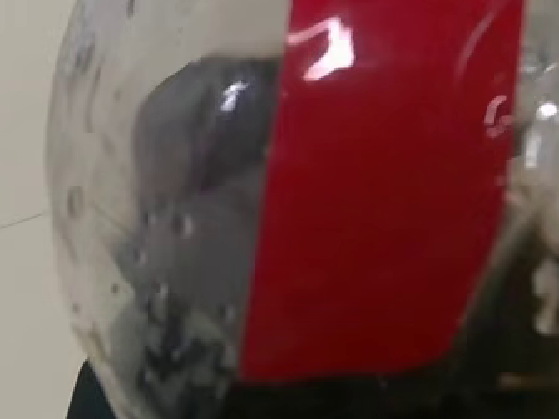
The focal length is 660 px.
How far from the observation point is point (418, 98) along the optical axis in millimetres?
77

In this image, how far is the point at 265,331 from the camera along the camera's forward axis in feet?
0.25

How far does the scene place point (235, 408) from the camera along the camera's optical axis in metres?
0.07

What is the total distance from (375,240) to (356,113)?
0.01 metres

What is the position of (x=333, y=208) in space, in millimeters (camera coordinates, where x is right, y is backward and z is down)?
(6, -78, 0)

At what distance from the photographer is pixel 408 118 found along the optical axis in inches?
3.04

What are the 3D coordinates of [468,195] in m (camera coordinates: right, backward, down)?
(0.022, -0.077, -0.002)

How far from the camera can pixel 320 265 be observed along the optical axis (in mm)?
77

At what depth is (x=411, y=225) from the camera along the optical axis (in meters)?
0.08

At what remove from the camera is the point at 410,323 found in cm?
7.2

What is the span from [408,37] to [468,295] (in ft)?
0.10

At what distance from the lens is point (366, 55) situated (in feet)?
0.26

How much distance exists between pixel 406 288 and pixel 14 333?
0.16 meters

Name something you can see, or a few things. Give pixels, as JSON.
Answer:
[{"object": "drink", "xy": [386, 411]}]
